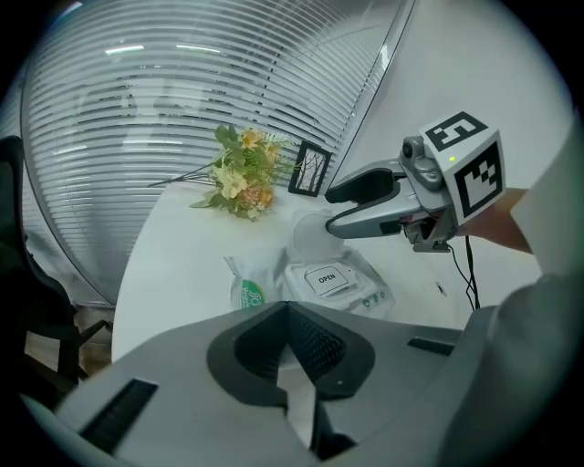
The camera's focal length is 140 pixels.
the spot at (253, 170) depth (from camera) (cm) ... 19.5
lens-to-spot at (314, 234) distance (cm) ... 15.3
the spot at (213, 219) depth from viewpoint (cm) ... 21.4
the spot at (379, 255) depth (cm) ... 28.2
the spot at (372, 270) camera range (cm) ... 17.2
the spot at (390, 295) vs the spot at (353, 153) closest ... spot at (390, 295)
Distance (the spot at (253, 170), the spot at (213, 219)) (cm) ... 10.6
